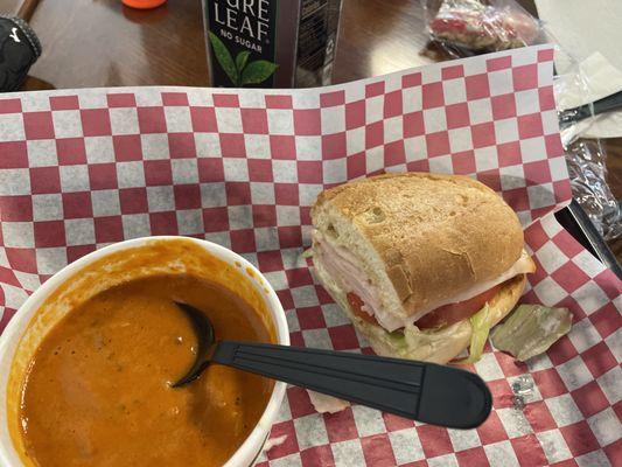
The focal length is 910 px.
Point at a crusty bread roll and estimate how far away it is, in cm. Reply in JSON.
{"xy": [417, 257], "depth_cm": 40.5}
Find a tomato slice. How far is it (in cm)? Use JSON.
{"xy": [435, 314], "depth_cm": 42.3}
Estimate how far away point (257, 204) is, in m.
0.461
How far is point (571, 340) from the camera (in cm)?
43.2
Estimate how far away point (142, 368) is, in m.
0.364
